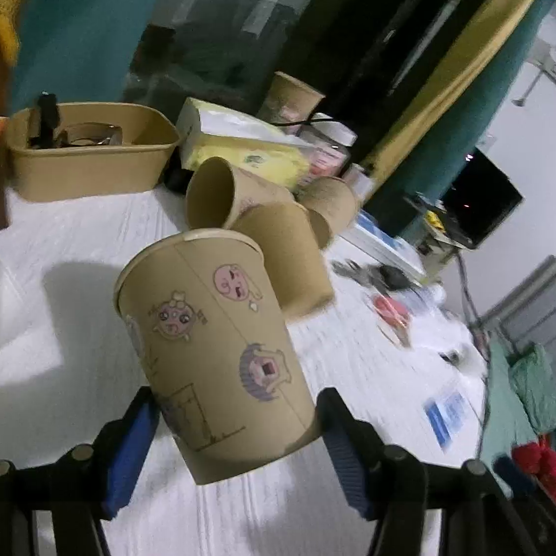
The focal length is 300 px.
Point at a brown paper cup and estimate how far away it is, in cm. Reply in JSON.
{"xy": [194, 299], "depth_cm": 10.4}
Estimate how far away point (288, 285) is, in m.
0.215
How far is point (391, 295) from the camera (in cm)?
34.1
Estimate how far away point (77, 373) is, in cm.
15.8
